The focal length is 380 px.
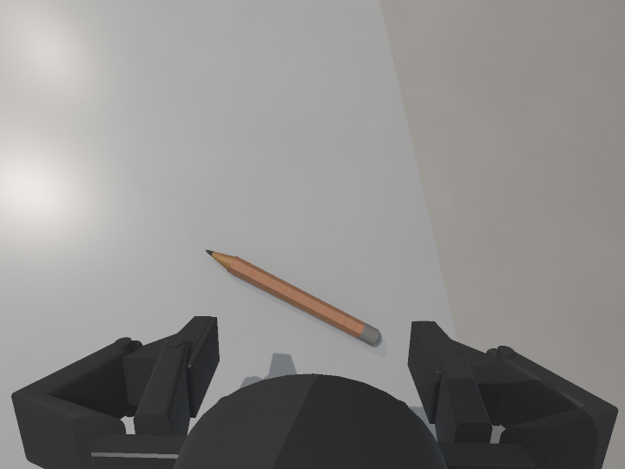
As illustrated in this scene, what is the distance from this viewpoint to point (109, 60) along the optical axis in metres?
0.21

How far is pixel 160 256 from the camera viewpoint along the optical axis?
197 millimetres

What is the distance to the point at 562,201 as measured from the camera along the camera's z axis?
0.26 meters

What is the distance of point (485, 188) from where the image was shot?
25.2cm

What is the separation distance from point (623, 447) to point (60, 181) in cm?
37.0

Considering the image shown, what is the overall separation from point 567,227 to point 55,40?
33.8cm

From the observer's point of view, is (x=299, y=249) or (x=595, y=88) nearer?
(x=299, y=249)

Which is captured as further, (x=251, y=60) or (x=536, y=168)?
(x=536, y=168)

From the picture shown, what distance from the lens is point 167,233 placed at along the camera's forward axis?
200 millimetres

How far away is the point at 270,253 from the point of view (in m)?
0.21

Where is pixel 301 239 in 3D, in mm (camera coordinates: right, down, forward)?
(-6, 3, 216)

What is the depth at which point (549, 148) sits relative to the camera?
270mm

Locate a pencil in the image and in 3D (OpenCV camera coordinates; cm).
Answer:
(297,297), at (-0.8, 3.4, 20.1)

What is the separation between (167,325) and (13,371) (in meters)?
0.07

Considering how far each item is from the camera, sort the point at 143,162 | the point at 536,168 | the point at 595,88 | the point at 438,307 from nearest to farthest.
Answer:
1. the point at 143,162
2. the point at 438,307
3. the point at 536,168
4. the point at 595,88

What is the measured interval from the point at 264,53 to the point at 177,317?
0.16 meters

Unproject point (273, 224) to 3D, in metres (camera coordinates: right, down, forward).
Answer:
(-0.023, -0.006, 0.214)

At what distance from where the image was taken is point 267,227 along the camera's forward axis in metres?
0.21
